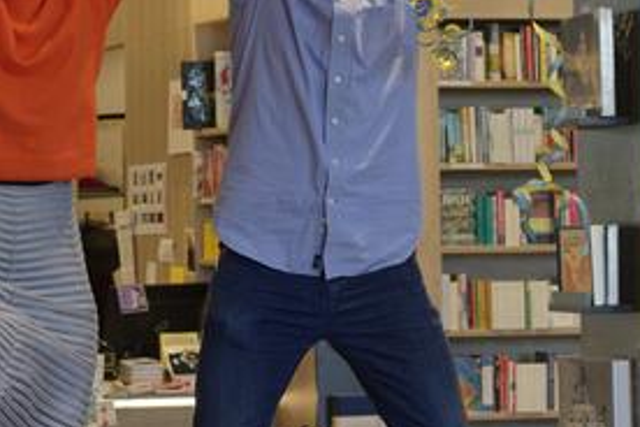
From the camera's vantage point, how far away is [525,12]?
1033 centimetres

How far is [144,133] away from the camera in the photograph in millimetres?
11606

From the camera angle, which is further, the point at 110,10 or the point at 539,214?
the point at 539,214

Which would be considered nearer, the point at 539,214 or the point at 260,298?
the point at 260,298

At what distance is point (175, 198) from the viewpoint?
36.2ft

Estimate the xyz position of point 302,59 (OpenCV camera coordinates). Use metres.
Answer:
(-0.03, -0.31, 4.56)

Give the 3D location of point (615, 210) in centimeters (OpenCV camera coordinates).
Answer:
(79, -1, 622)

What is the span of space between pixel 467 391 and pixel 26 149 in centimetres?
611

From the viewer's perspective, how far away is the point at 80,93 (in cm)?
423

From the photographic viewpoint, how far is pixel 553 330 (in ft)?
34.1

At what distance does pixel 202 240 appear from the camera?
34.6ft

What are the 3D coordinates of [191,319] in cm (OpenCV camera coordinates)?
(-52, 42, 923)

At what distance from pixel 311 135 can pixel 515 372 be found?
5842 millimetres

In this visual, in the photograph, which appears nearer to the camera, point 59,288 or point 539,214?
point 59,288

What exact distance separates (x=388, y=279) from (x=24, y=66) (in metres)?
0.87

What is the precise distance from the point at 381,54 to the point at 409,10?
0.12 m

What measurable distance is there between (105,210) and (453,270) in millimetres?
4125

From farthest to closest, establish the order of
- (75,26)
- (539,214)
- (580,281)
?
(539,214) > (580,281) > (75,26)

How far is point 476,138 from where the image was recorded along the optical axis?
10.4 m

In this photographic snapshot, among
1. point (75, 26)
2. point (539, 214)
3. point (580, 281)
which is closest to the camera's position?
point (75, 26)

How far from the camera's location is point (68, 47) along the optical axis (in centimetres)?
420

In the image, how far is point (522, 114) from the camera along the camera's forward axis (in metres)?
10.5

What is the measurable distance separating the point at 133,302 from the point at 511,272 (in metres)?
2.40
